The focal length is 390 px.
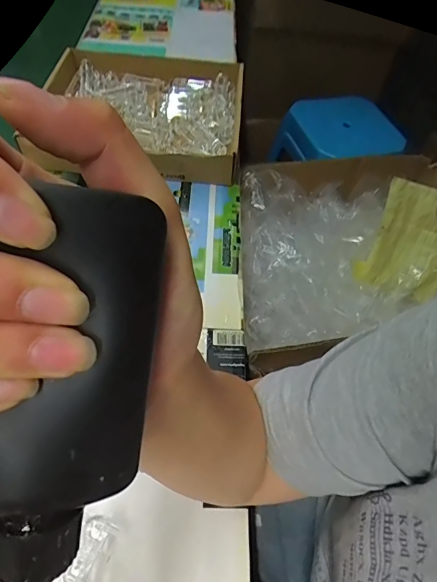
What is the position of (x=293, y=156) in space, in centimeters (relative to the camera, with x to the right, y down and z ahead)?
(24.5, -43.9, 128.5)

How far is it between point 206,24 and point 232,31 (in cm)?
9.9

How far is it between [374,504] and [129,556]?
0.20 meters

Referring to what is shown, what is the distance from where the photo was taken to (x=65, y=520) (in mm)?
114

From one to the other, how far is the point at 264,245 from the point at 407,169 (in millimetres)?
321

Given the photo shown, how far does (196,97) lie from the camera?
0.71 m

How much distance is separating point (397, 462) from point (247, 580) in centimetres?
17.8

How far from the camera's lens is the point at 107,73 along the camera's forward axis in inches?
28.65

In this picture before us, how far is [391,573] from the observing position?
0.24 meters

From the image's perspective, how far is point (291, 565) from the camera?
0.45 metres

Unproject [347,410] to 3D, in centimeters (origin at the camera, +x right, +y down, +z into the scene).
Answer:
(8.1, 7.5, 24.9)

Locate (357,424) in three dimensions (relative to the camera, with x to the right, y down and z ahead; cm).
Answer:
(8.6, 8.3, 24.5)

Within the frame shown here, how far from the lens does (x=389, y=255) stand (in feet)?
2.46

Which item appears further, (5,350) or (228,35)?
(228,35)

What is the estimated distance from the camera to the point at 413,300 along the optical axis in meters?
0.75

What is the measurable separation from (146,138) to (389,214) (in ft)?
1.52

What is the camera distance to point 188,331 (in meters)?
0.13

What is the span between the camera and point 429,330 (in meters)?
0.23

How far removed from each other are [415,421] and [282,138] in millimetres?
1208

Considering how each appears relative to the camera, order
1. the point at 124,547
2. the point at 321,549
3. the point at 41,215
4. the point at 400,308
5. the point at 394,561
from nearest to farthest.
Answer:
the point at 41,215 → the point at 394,561 → the point at 124,547 → the point at 321,549 → the point at 400,308

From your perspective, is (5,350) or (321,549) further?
(321,549)

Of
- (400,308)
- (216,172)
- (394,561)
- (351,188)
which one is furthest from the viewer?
(351,188)
